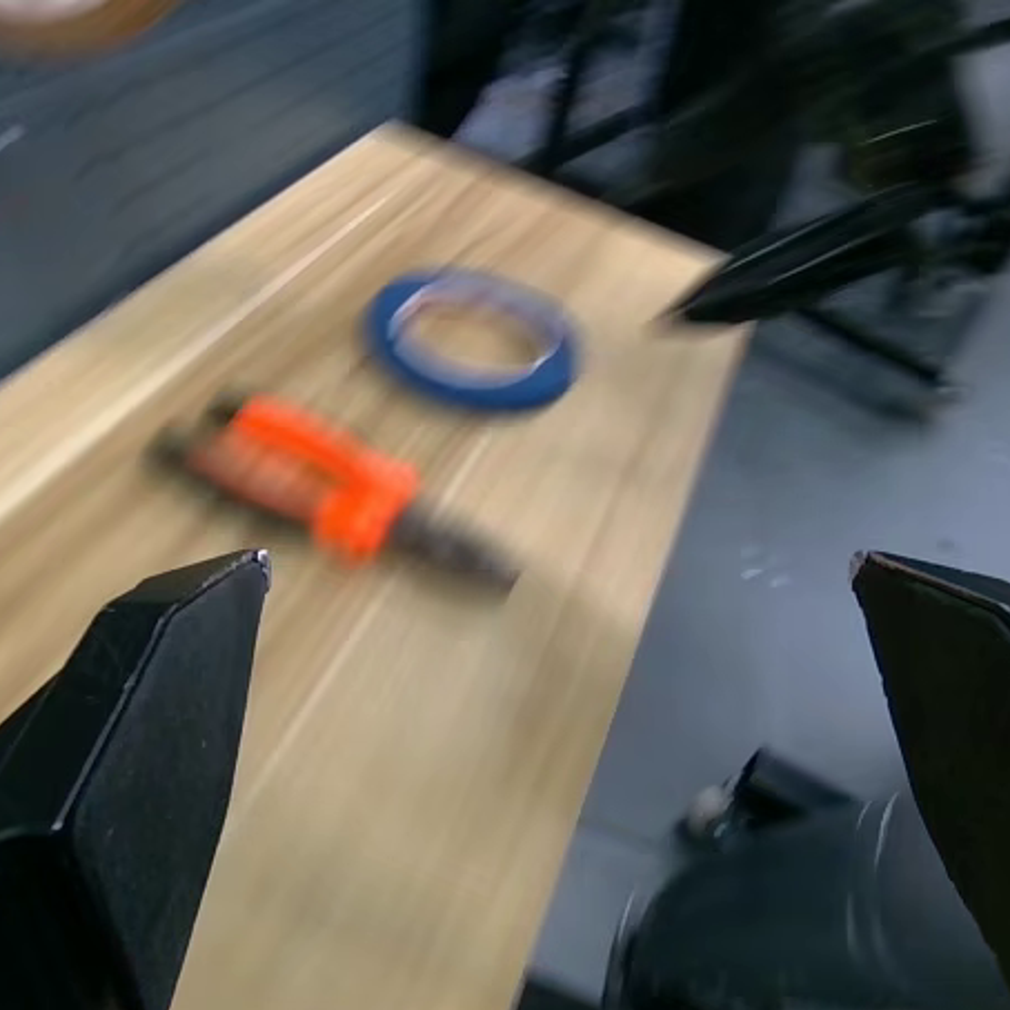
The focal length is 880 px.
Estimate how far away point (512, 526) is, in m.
0.371
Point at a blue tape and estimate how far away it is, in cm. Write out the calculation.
Pixel: (519, 390)
Edge pixels: (368, 341), (575, 341)
Apparent size = 575 - 368 = 207 px
Physical size ≈ 10.9 cm
Distance = focal length * physical size / apparent size = 880 * 10.9 / 207 = 46.3 cm
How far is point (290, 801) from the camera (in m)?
0.271
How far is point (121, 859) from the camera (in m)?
0.065
